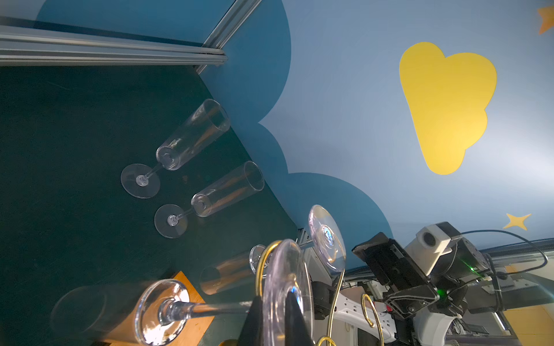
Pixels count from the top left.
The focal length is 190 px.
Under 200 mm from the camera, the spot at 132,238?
no
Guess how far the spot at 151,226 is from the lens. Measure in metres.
0.383 m
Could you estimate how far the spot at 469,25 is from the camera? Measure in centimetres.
43.8 cm
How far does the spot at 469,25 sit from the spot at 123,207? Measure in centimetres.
81.0 cm
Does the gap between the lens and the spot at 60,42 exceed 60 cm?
no
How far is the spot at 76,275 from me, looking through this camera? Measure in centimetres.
28.4 cm
